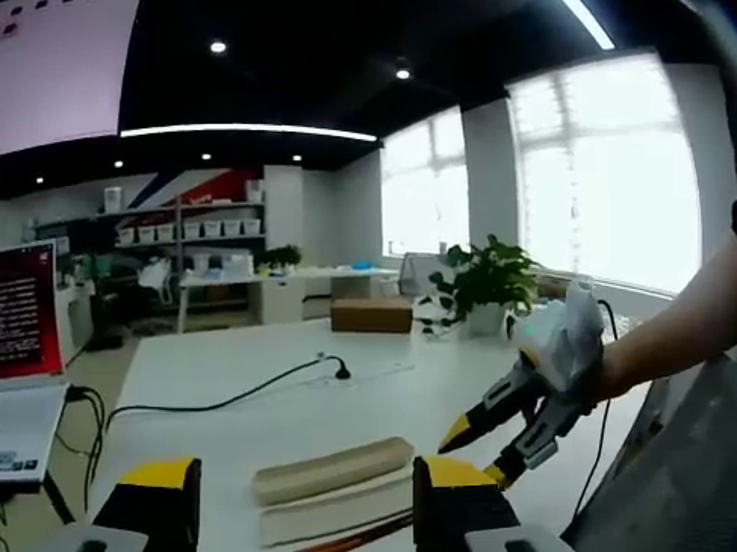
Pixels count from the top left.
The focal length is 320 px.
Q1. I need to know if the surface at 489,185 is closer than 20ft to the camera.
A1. yep

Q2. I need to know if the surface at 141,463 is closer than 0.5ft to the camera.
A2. nope

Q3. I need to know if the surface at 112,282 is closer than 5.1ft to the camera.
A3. nope

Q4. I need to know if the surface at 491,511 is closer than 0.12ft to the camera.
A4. nope

